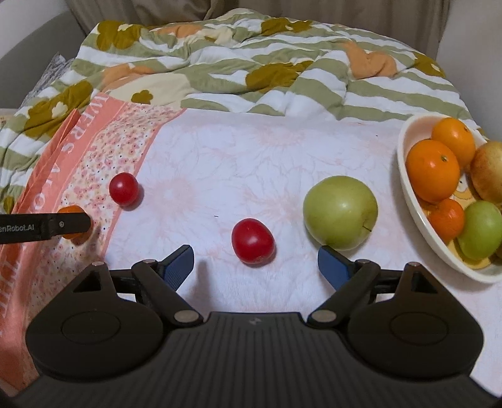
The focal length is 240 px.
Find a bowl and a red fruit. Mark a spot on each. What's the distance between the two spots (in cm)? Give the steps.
Bowl: pixel (417, 129), depth ≈ 20.6 cm
Red fruit: pixel (253, 243), depth ≈ 16.0 cm
Offset in the image plane ≈ 20.9 cm
Depth offset = 20.6 - 16.0 = 4.6 cm
Total distance = √(offset in the image plane² + depth offset²) = √(20.9² + 4.6²) = 21.4 cm
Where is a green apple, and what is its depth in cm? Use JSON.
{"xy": [340, 207], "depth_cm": 14.3}
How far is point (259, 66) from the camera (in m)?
0.630
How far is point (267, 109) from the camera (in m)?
0.475
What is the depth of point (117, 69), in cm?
65.9
